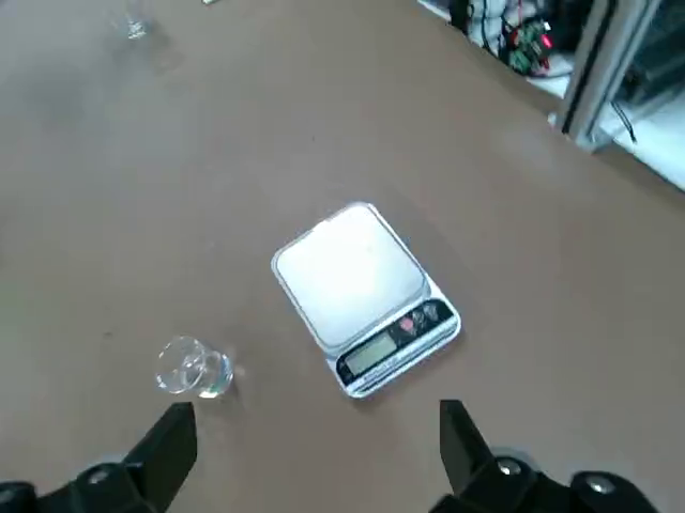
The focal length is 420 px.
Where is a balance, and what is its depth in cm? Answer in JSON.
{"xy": [377, 314], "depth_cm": 44.2}
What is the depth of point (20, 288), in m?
0.613
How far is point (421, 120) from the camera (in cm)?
59.6
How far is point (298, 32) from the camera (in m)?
0.742
